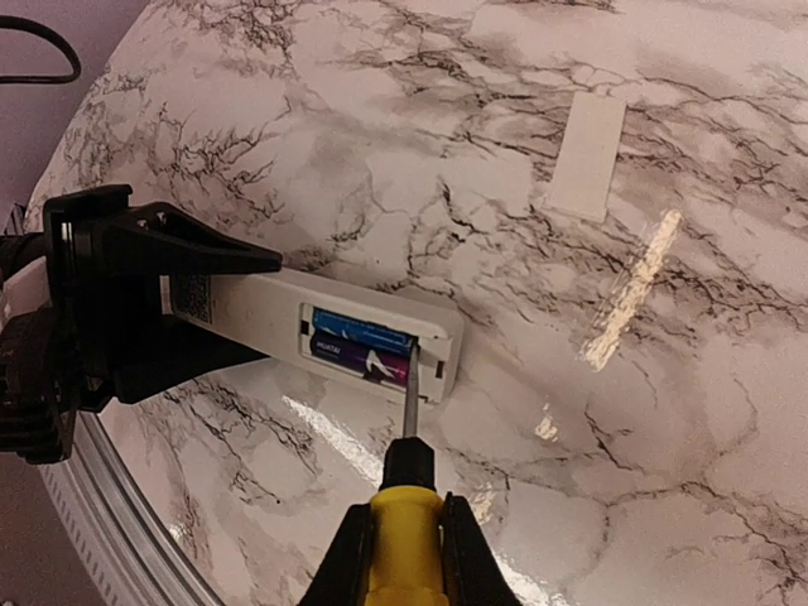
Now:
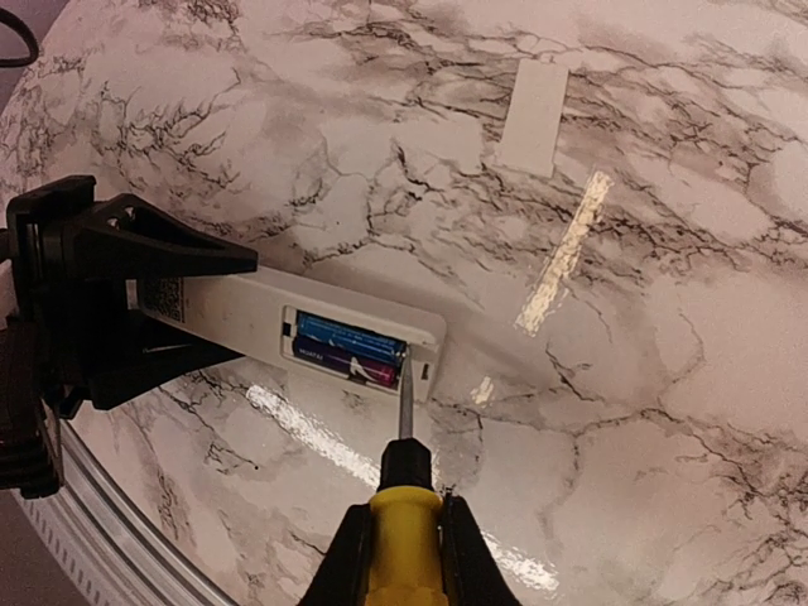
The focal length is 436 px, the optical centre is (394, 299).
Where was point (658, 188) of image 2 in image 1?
[719, 237]
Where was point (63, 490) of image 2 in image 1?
[92, 490]
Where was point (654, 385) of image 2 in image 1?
[699, 457]
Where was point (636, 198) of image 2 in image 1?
[695, 248]
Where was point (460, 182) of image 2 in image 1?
[506, 224]
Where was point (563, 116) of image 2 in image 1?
[619, 155]
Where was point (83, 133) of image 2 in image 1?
[141, 152]
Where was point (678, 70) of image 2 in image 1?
[743, 103]
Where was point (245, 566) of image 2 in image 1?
[258, 595]
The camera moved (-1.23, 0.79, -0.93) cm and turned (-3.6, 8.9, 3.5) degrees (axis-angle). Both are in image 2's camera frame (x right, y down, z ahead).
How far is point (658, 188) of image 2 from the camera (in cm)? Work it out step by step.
Same point in image 1: (719, 237)
Lens distortion: too large to triangulate
Depth by eye ≈ 16.1 cm
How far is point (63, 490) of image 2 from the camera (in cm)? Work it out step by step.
Same point in image 1: (92, 490)
Lens distortion: too large to triangulate
Depth by eye ≈ 23.6 cm
